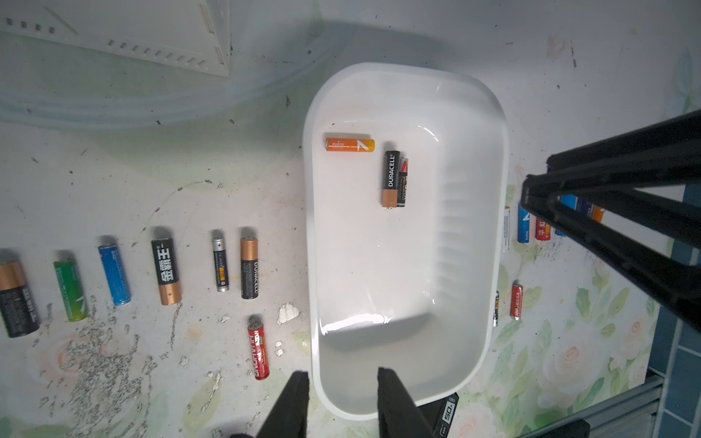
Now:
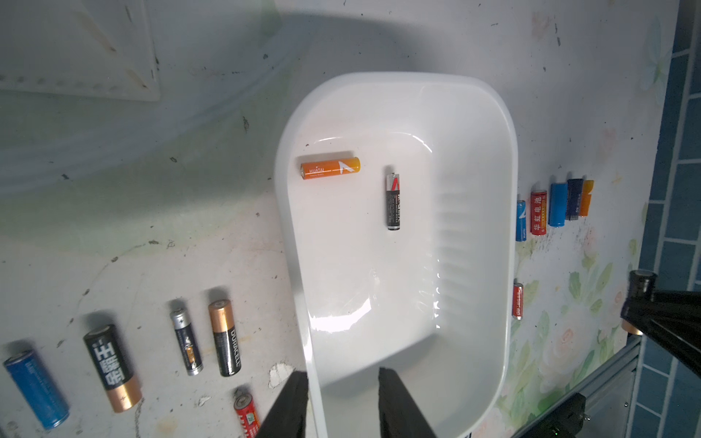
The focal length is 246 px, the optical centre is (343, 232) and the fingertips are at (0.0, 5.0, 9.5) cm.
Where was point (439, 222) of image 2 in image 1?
[442, 208]
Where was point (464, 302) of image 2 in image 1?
[456, 286]
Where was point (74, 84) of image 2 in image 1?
[178, 56]
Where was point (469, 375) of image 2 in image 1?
[455, 349]
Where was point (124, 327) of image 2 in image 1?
[178, 242]
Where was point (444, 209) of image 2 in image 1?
[447, 197]
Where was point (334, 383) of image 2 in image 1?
[333, 333]
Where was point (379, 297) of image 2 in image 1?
[381, 263]
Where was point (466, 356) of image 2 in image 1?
[454, 332]
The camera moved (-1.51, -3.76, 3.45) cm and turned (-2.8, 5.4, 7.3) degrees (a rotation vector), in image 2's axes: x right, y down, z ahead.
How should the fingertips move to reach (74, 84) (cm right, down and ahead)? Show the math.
In image 1: (178, 56)
Lens distortion: small
With the camera's turn undone = (178, 56) rotated by (2.8, -5.4, -7.3) degrees = (110, 49)
Shift in x = 110 - 74 = 36 px
Pixels from centre = 110 - 343 = -233 px
Depth = (focal length * move right - pixels from centre * move ahead) / shift = (246 * (-1.51) - (-233) * 3.45) / 36 = (-371.46 - (-803.85)) / 36 = 432.39 / 36 = 12.0 cm
Right of the camera ~ -13.1 cm
Down from the camera ~ -6.8 cm
Offset = (right, down, depth) - fingertips = (-13.1, -6.8, 12.0) - (0.0, 5.0, 9.5) = (-13.1, -11.8, 2.5) cm
Between the fingers? no
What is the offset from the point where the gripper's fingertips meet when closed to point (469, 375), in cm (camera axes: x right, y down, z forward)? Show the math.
In image 1: (455, 349)
Lens distortion: small
With the camera's turn undone = (455, 349) rotated by (2.8, -5.4, -7.3) degrees = (438, 318)
Shift in y = 318 - 375 = -57 px
Pixels from centre = 318 - 232 = 86 px
Depth = (focal length * move down - pixels from centre * move ahead) / shift = (246 * (-3.76) - 86 * 3.45) / (-57) = (-924.96 - 296.7) / (-57) = -1221.66 / (-57) = 21.4 cm
Right of the camera ~ 11.0 cm
Down from the camera ~ 11.6 cm
Offset = (right, down, depth) - fingertips = (11.0, 11.6, 21.4) - (0.0, 5.0, 9.5) = (11.0, 6.6, 11.9) cm
Between the fingers? no
